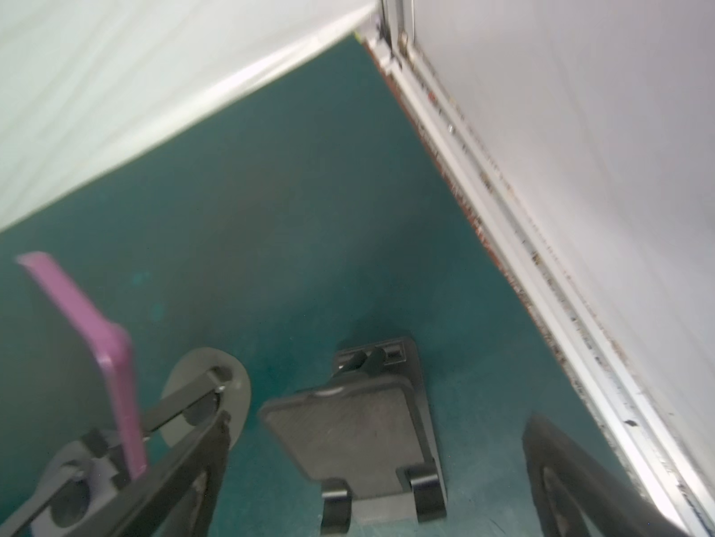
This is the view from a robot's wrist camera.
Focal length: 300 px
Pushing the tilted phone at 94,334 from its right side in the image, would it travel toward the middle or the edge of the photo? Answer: The edge.
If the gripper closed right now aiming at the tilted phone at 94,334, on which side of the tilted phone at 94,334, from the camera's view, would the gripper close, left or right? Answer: Right.
